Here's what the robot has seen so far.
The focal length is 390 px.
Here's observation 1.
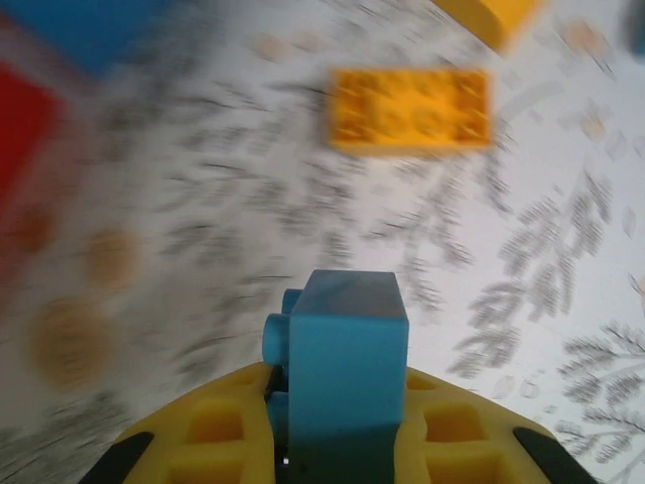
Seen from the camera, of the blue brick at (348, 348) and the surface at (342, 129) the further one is the surface at (342, 129).
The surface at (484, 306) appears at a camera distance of 6.7 inches.
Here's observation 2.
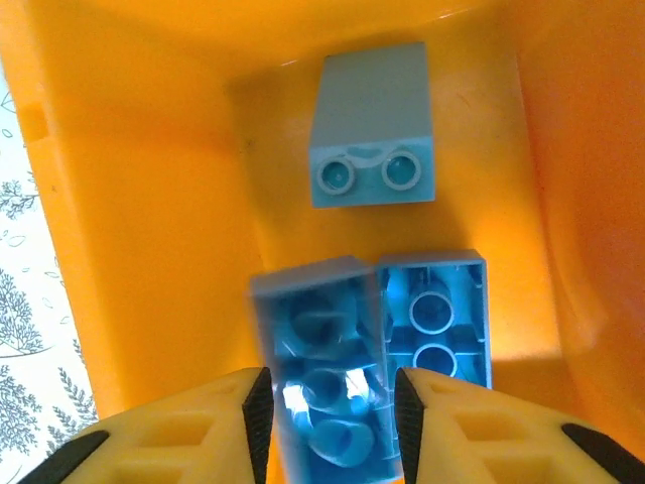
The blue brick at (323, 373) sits 4.0 inches from the camera.
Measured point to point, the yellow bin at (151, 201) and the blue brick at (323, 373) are 2.4 inches apart.
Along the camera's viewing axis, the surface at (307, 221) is 5.7 inches out.
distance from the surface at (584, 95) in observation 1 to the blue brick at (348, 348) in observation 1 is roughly 7.0 inches
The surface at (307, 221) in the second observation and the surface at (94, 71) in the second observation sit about 3.1 inches from each other.
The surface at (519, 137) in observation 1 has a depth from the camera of 6.8 inches.
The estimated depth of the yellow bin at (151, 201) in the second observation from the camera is 3.7 inches.
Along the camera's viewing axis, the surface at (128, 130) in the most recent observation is 3.5 inches out.
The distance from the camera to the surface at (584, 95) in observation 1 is 6.8 inches.
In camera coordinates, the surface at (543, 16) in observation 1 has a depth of 6.9 inches.
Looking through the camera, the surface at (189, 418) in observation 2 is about 2.8 inches away.
